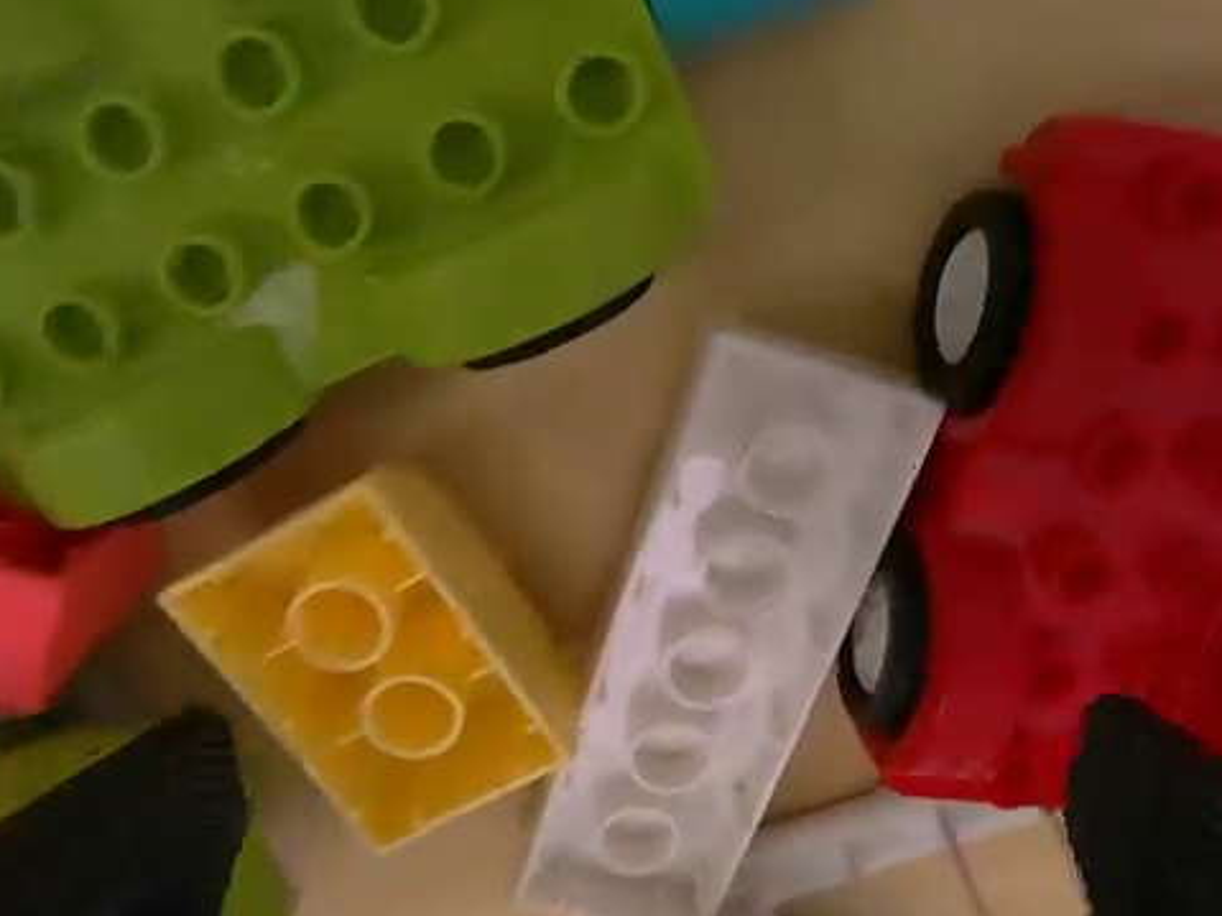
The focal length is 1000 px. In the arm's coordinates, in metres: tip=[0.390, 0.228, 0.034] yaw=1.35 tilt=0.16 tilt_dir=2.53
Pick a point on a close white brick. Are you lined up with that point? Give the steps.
Close white brick: at (725, 628)
Spot straight below the gripper: (635, 550)
Gap right in the picture ~ 0.012 m
Gap up in the picture ~ -0.013 m
Picture right, in the arm's axes = (cos(yaw), sin(yaw)) = (cos(1.35), sin(1.35)) = (0.219, 0.976)
Picture up, in the arm's axes = (-sin(yaw), cos(yaw)) = (-0.976, 0.219)
Move = gap right * picture right + gap up * picture up = 0.012 * (0.219, 0.976) + (-0.013) * (-0.976, 0.219) = (0.015, 0.009) m
New position = tip + move = (0.390, 0.228) + (0.015, 0.009) = (0.405, 0.237) m
Distance to move = sqrt(0.015**2 + 0.009**2) = 0.017 m
Lined up (within 0.02 m)? 0.017 < 0.02, so yes
